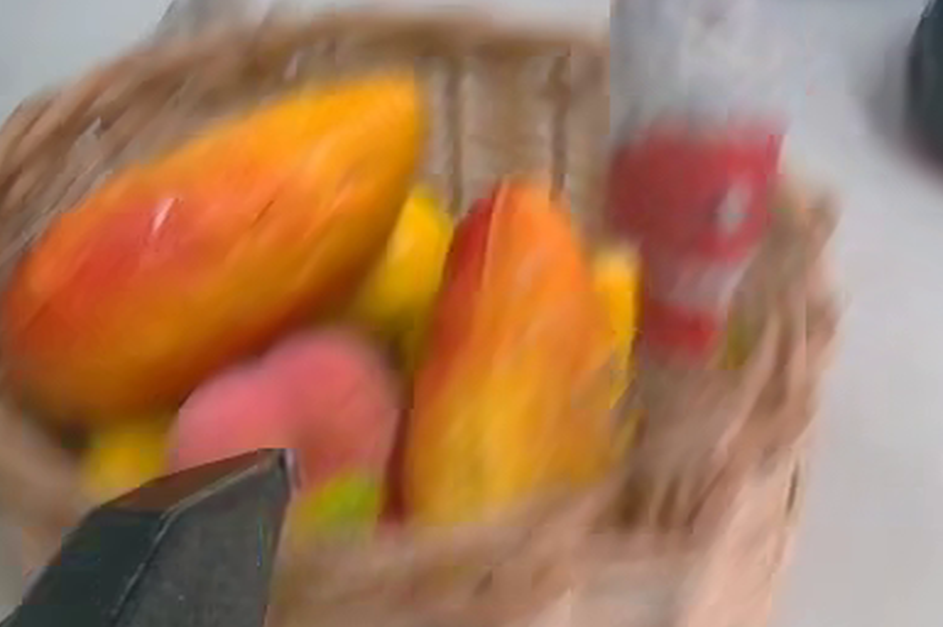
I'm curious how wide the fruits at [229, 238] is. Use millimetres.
Approximately 47 mm.
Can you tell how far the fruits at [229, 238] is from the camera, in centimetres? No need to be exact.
Depth: 20 cm.
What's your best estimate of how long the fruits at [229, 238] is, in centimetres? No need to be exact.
Somewhere around 11 cm.
